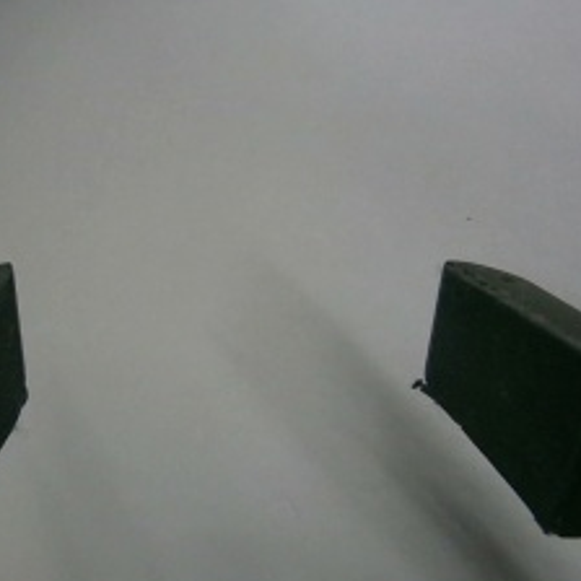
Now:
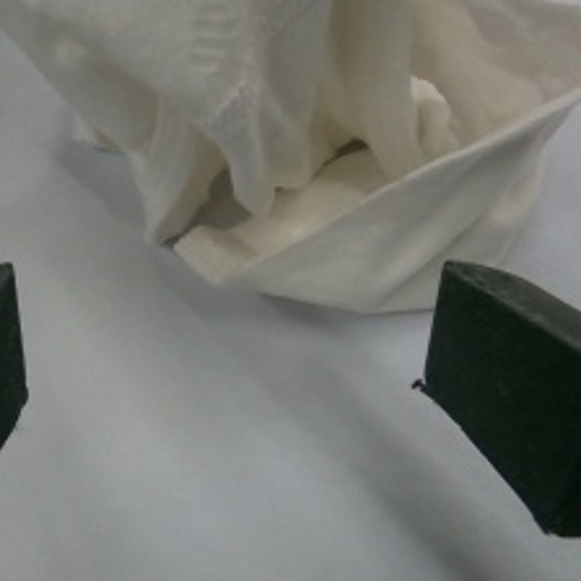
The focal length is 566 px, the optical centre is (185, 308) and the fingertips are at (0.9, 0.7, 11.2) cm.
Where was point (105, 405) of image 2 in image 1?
[111, 398]
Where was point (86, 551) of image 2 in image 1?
[93, 550]
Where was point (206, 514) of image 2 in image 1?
[217, 512]
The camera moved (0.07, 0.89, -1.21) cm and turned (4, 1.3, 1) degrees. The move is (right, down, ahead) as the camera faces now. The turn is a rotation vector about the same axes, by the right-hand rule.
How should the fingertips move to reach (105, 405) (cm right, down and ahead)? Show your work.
In image 1: (111, 398)
Lens distortion: small
Corrected for the turn = (111, 398) rotated by (-4, -1.3, -1) degrees = (99, 441)
Disparity in y = 441 - 405 = 36 px
Pixels from centre = 441 - 308 = 133 px
Depth = (focal length * move down - pixels from centre * move ahead) / disparity = (566 * 0.89 - 133 * (-1.21)) / 36 = (503.74 - (-160.93)) / 36 = 664.67 / 36 = 18.5 cm
Right of the camera = (x - centre x) * depth / focal length = (105 - 185) * 18.5 / 566 = -2.6 cm
Down from the camera = (y - centre y) * depth / focal length = (405 - 308) * 18.5 / 566 = 3.2 cm
Offset = (right, down, depth) - fingertips = (-2.6, 3.2, 18.5) - (0.9, 0.7, 11.2) = (-3.5, 2.5, 7.3) cm
Would the fingertips close on that exact spot? no
